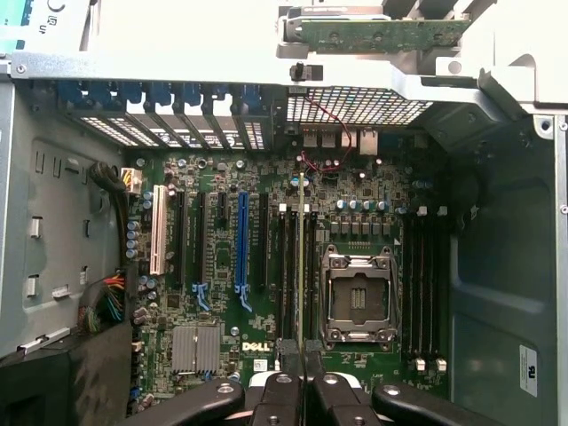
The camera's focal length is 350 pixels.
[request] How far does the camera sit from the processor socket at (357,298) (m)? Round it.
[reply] 0.34 metres
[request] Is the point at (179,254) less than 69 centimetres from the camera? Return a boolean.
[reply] True
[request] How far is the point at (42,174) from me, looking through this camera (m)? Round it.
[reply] 0.23 metres
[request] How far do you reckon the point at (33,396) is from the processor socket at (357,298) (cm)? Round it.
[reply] 26 centimetres
